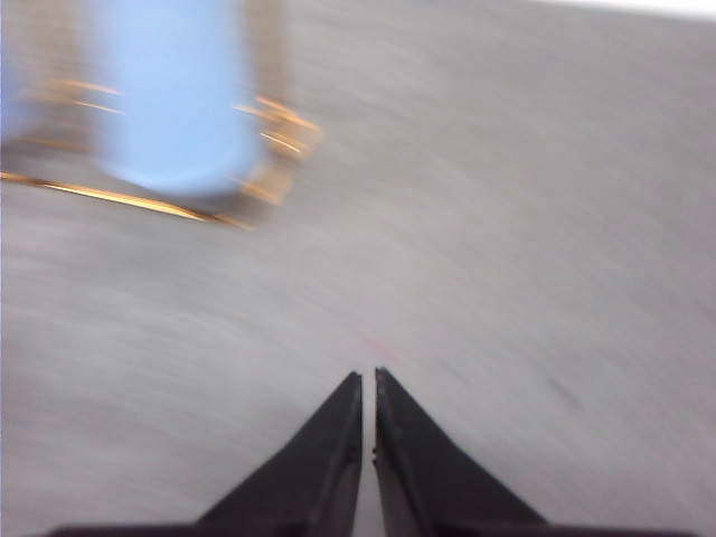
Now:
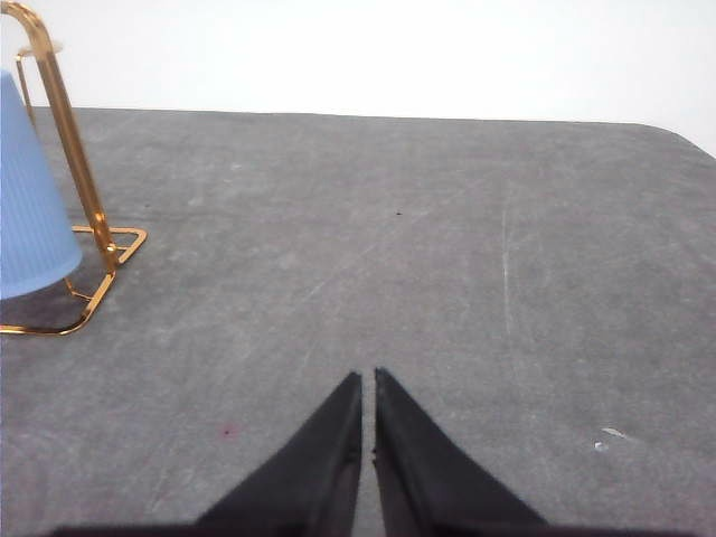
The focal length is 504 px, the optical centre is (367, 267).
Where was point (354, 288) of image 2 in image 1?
[522, 218]
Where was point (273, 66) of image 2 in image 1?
out of view
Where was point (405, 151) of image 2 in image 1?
[591, 50]
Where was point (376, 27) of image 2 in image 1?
out of view
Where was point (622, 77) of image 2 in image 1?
out of view
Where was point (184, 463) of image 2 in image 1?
hidden
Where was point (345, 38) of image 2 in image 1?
out of view
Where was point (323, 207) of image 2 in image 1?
[491, 114]
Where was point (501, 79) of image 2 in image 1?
out of view
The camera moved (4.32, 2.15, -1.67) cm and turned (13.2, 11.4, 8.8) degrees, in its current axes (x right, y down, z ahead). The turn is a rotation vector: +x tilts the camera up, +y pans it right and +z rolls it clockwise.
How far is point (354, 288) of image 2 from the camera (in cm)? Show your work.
Match in image 1: (522, 218)
Lens distortion: small
With the camera's turn undone = (522, 218) rotated by (-13.2, -11.4, -8.8) degrees = (417, 319)
Disparity in x = 417 − 354 = 63 px
Pixels from centre = 417 − 367 = 50 px
Depth = (focal length × move right − pixels from centre × move ahead) / disparity = (504 × 4.32 − 50 × (-1.67)) / 63 = (2177.28 − (-83.5)) / 63 = 2260.78 / 63 = 35.9 cm
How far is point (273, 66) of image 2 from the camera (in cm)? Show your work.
Match in image 1: out of view, so can't triangulate
Depth ≈ 66.4 cm
